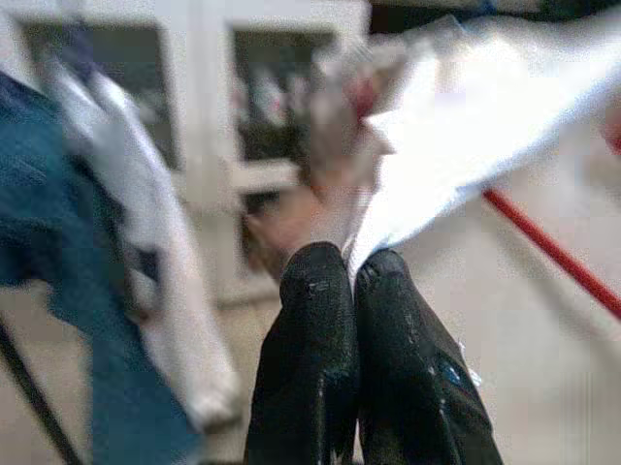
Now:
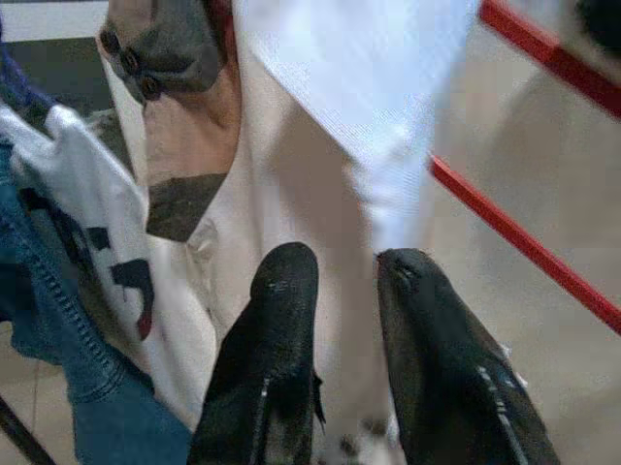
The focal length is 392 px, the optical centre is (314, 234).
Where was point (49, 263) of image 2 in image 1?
[88, 234]
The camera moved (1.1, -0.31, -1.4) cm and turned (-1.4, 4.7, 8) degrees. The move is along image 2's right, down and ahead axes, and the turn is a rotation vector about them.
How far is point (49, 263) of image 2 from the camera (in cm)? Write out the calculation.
In image 1: (88, 234)
Lens distortion: small
Corrected for the turn = (88, 234) rotated by (1.4, -4.7, -8) degrees = (45, 260)
Parallax in x = 45 - 49 = -4 px, too small to triangulate
Depth ≈ 33.5 cm
